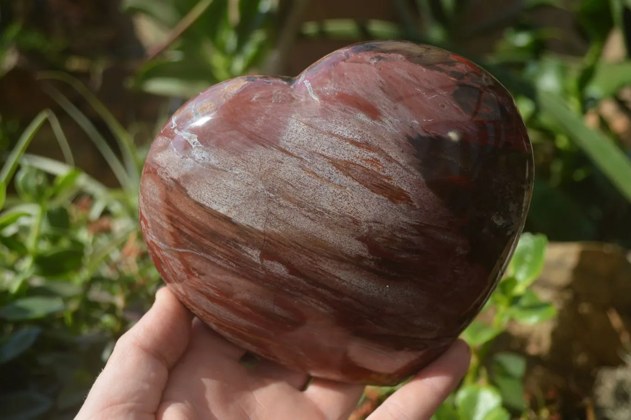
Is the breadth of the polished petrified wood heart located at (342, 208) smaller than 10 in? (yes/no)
yes
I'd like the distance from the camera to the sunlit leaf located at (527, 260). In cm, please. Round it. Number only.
40
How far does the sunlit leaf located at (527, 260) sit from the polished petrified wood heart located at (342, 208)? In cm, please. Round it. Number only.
12
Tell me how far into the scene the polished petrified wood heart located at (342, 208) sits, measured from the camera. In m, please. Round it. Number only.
0.32
